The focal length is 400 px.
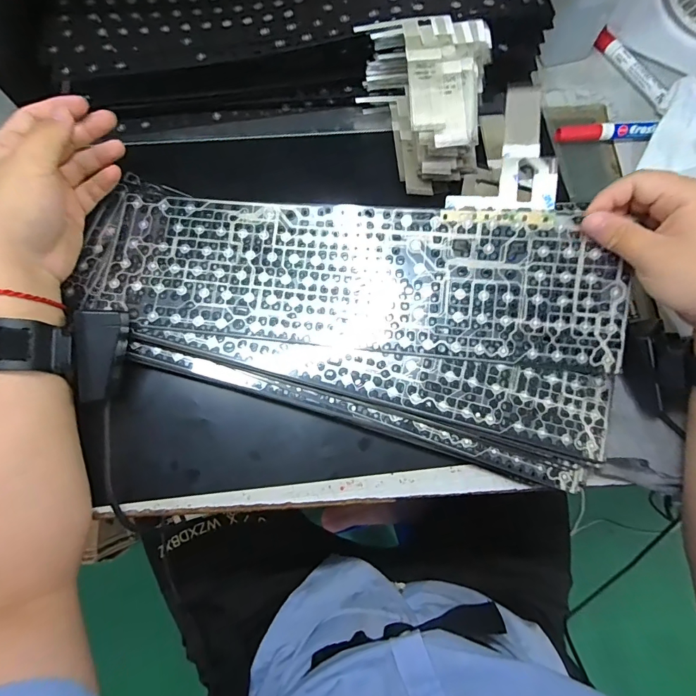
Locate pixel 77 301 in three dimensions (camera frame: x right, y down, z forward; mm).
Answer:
(-230, -39, 343)

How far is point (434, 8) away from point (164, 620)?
80.9 centimetres

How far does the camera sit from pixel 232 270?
1.136 feet

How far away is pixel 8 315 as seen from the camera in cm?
27.8

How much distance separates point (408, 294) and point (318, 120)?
227 mm

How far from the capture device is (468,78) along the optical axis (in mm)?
335

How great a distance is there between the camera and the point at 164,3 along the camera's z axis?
15.04 inches

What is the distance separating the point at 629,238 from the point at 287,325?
26.5 centimetres

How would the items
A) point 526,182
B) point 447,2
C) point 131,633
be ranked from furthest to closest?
point 131,633 → point 447,2 → point 526,182

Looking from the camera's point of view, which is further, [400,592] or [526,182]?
[400,592]

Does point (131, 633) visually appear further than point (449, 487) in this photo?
Yes

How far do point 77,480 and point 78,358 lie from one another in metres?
0.10

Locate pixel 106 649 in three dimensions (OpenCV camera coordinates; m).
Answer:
(-0.306, 0.382, 0.509)

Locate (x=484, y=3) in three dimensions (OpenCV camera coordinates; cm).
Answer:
(11.9, -30.0, 35.0)

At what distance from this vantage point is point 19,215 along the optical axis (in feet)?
0.89

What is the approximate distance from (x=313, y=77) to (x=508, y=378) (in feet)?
1.12

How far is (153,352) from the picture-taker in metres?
0.34

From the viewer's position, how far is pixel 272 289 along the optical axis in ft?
1.12

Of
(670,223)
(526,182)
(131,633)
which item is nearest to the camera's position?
(670,223)

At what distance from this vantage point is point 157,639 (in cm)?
57.2

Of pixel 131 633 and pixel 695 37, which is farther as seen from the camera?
pixel 131 633

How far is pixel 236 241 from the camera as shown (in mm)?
351

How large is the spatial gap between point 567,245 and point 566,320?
0.06 m
